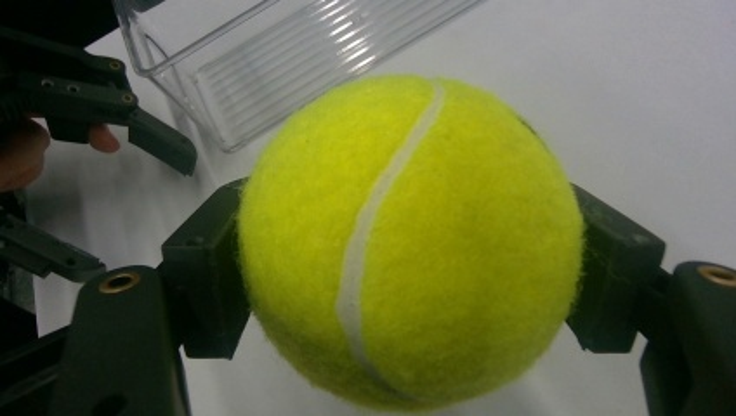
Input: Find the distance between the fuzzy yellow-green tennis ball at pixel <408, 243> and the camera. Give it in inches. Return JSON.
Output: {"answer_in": 2.2}
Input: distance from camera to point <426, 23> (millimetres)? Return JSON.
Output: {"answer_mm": 254}
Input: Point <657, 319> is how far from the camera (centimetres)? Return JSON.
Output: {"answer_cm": 6.8}
